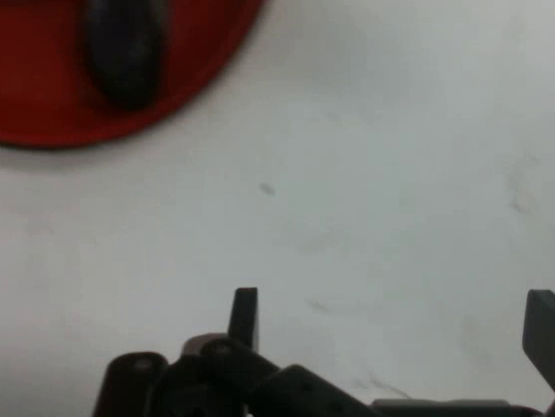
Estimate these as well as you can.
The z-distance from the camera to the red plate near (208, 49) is 31 cm.
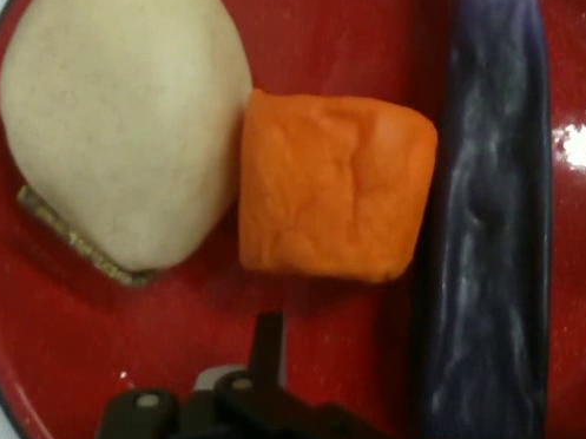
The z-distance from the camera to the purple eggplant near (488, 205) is 20 cm.
